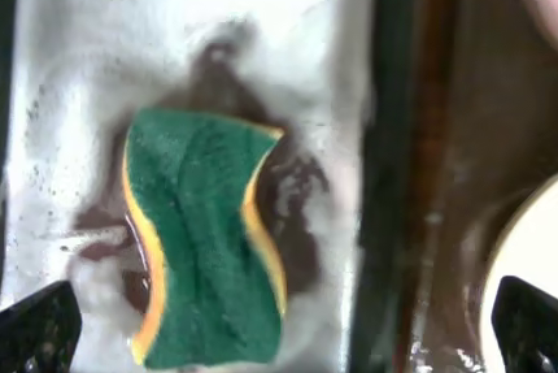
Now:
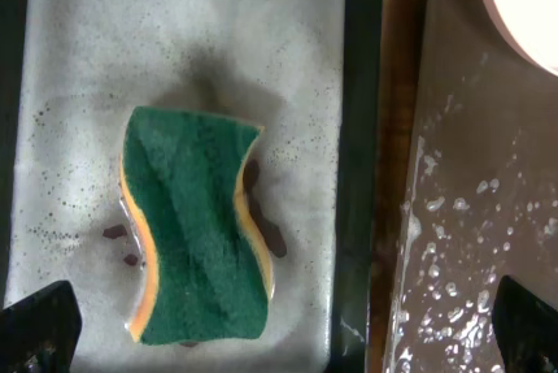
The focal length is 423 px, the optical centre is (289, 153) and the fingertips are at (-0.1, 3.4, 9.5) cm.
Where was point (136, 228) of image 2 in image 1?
[141, 240]
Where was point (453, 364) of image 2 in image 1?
out of view
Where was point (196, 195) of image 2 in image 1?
[205, 206]
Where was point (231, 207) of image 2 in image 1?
[241, 220]
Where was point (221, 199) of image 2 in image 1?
[231, 211]
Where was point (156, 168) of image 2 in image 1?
[162, 176]
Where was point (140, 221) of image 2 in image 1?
[146, 232]
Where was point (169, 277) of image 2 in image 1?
[176, 294]
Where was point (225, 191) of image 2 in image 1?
[235, 203]
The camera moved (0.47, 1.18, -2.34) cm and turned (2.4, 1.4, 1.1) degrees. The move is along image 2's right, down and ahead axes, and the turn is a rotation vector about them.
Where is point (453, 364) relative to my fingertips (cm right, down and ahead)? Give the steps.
Match in image 1: out of view, so can't triangulate
Depth by eye: about 27.7 cm
Right of the camera: about 10.8 cm
Down from the camera: about 14.0 cm
From the fingertips = (right, down, depth) - fingertips = (10.8, 14.0, 27.7) - (-0.1, 3.4, 9.5) = (10.9, 10.6, 18.2) cm
Between the fingers? no
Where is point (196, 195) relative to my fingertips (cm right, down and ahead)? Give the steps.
Match in image 1: (205, 206)
Lens distortion: small
With the camera's turn undone = (205, 206) rotated by (-2.4, -1.4, -1.1) degrees = (195, 226)
Parallax in y = 226 - 195 = 31 px
Pixels from centre = 226 - 153 = 73 px
Depth = (focal length * move down - pixels from centre * move ahead) / parallax = (423 * 1.18 - 73 * (-2.34)) / 31 = (499.14 - (-170.82)) / 31 = 669.96 / 31 = 21.6 cm
Right of the camera = (x - centre x) * depth / focal length = (196 - 289) * 21.6 / 423 = -4.7 cm
Down from the camera = (y - centre y) * depth / focal length = (195 - 153) * 21.6 / 423 = 2.1 cm
From the fingertips = (right, down, depth) - fingertips = (-4.7, 2.1, 21.6) - (-0.1, 3.4, 9.5) = (-4.6, -1.3, 12.1) cm
Between the fingers? no
